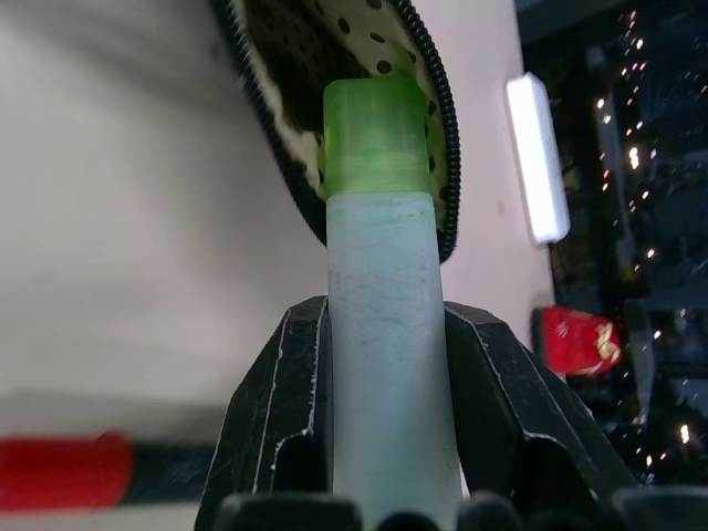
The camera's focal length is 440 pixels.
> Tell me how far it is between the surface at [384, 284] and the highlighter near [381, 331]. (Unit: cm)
Around 0.9 centimetres
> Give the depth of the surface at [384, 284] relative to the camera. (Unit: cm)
Around 8.8 centimetres
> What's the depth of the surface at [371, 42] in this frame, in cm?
Around 10.1 centimetres
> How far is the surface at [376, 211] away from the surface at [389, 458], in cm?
Around 4.9 centimetres
